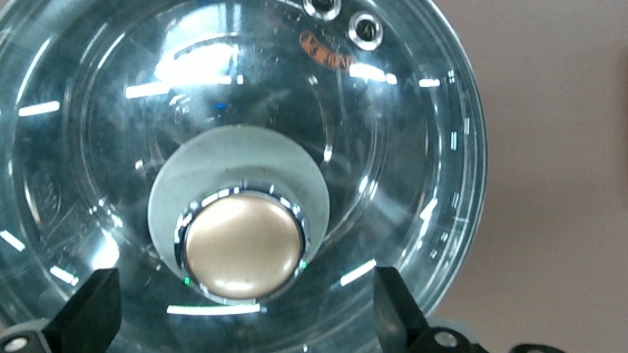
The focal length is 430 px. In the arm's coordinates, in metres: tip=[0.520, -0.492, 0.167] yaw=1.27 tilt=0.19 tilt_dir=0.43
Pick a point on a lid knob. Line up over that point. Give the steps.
Lid knob: pixel (241, 244)
Where the gripper would land: (248, 277)
Error right in the picture ≈ -0.003 m
Error up in the picture ≈ 0.020 m
Picture right, in the arm's axes = (cos(yaw), sin(yaw)) = (cos(1.27), sin(1.27)) = (0.296, 0.955)
Picture up, in the arm's axes = (-sin(yaw), cos(yaw)) = (-0.955, 0.296)
Move = error right · picture right + error up · picture up = -0.003 · (0.296, 0.955) + 0.020 · (-0.955, 0.296) = (-0.020, 0.003) m
Goal = tip + move = (0.520, -0.492) + (-0.020, 0.003) = (0.500, -0.489) m
Length of the move = √((-0.020)² + 0.003²) = 0.02022 m
Lined up to begin with (within 0.02 m)? 0.02022 ≥ 0.02, so no
